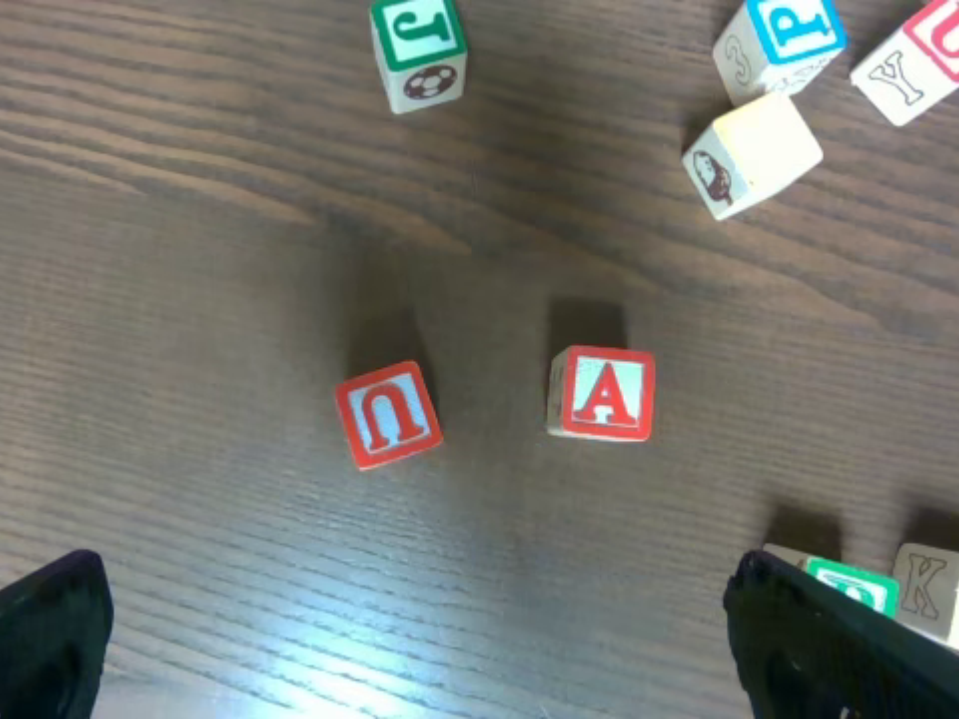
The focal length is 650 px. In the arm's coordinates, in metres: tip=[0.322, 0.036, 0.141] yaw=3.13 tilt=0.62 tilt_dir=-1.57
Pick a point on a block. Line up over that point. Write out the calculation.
Block: at (382, 398)
Spot straight below the gripper: (411, 515)
Error right in the image: about -0.010 m
Error up in the image: about 0.041 m
Image right, in the arm's axes = (cos(yaw), sin(yaw)) = (cos(3.13), sin(3.13)) = (-1.000, 0.012)
Image up, in the arm's axes = (-sin(yaw), cos(yaw)) = (-0.012, -1.000)
Move = error right * image right + error up * image up = -0.010 * (-1.000, 0.012) + 0.041 * (-0.012, -1.000) = (0.010, -0.041) m
Target = tip + move = (0.322, 0.036) + (0.010, -0.041) = (0.332, -0.005) m
Length of the move = sqrt(0.010^2 + (-0.041)^2) = 0.042 m
Lined up to begin with (within 0.02 m)? 0.042 >= 0.02, so no
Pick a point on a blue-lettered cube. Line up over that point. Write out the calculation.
Blue-lettered cube: at (782, 38)
Spot straight below the gripper: (411, 515)
Error right in the image: about 0.132 m
Error up in the image: about 0.173 m
Image right, in the arm's axes = (cos(yaw), sin(yaw)) = (cos(3.13), sin(3.13)) = (-1.000, 0.012)
Image up, in the arm's axes = (-sin(yaw), cos(yaw)) = (-0.012, -1.000)
Move = error right * image right + error up * image up = 0.132 * (-1.000, 0.012) + 0.173 * (-0.012, -1.000) = (-0.134, -0.171) m
Target = tip + move = (0.322, 0.036) + (-0.134, -0.171) = (0.188, -0.135) m
Length of the move = sqrt((-0.134)^2 + (-0.171)^2) = 0.217 m
Lined up to begin with (within 0.02 m)? 0.217 >= 0.02, so no
